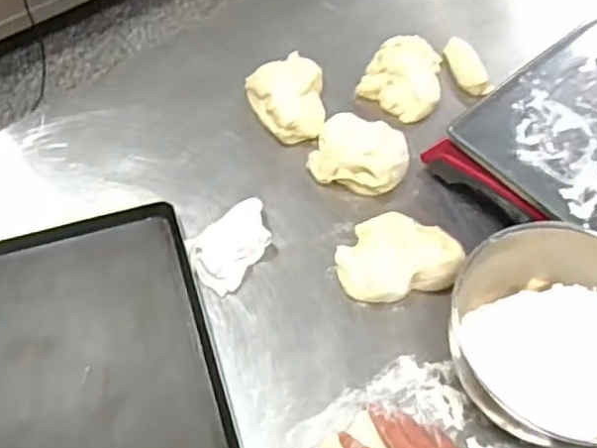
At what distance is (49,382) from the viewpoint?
0.725m

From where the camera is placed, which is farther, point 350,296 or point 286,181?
point 286,181

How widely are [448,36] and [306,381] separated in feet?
1.916

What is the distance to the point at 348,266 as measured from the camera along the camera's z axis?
79.8 centimetres

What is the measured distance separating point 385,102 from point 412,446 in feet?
1.580

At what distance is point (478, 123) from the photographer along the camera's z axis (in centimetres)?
78.8

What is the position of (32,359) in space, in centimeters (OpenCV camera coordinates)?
(-29.7, 15.1, 73.4)

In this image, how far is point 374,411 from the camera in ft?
2.249

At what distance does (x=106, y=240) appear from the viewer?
824 millimetres

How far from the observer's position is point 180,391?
2.346 ft

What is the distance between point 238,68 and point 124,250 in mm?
320

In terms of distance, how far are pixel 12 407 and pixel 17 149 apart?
367mm

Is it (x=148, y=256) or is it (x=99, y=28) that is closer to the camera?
(x=148, y=256)

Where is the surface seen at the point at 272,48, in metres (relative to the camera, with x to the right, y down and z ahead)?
(-0.037, -0.252, 0.964)

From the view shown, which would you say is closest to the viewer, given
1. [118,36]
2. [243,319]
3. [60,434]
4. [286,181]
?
[60,434]

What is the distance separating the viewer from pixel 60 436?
0.697 meters

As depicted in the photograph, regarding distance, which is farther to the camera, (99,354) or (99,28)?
(99,28)

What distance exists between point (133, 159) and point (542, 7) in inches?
26.01

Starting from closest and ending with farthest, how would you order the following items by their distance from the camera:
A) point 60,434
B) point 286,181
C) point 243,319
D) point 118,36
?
point 60,434 → point 243,319 → point 286,181 → point 118,36

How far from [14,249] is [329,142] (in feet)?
1.383

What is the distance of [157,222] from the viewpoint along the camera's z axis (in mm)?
830

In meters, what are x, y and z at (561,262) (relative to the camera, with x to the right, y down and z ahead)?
(0.291, 0.042, 0.750)

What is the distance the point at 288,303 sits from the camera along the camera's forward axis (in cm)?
78.2
